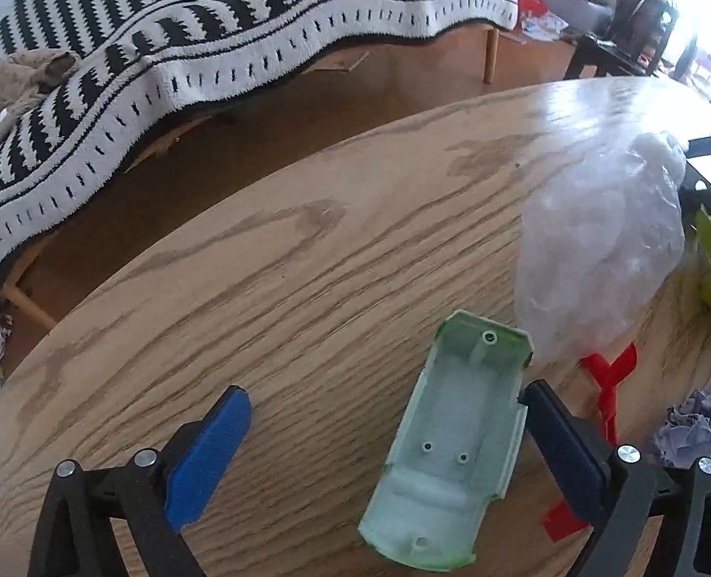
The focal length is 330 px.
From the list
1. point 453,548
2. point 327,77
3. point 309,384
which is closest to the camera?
point 453,548

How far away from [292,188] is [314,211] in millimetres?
22

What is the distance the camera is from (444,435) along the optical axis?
0.09 m

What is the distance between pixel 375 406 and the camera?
4.41 inches

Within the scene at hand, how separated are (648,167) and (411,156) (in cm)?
12.2

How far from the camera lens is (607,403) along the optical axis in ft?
0.30

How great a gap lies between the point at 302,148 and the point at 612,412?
96.9cm

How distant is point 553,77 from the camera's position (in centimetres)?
110.2

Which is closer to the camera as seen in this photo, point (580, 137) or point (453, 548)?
point (453, 548)

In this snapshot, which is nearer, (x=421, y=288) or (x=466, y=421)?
(x=466, y=421)

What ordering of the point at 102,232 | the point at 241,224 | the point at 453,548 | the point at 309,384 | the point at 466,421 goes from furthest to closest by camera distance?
1. the point at 102,232
2. the point at 241,224
3. the point at 309,384
4. the point at 466,421
5. the point at 453,548

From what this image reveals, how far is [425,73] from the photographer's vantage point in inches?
43.63

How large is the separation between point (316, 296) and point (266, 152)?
0.91 metres

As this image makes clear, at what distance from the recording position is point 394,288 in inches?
5.25

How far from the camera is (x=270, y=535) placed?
0.300ft

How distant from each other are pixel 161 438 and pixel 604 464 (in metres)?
0.15

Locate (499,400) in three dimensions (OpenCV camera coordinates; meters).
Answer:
(0.043, 0.034, 0.090)

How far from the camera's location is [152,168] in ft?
3.11

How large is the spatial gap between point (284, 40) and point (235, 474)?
66.9 centimetres

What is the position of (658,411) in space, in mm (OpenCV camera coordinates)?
(132, 54, 93)

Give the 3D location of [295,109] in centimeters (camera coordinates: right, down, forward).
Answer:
(-21.6, -61.3, 101.2)

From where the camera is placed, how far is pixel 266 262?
145 mm
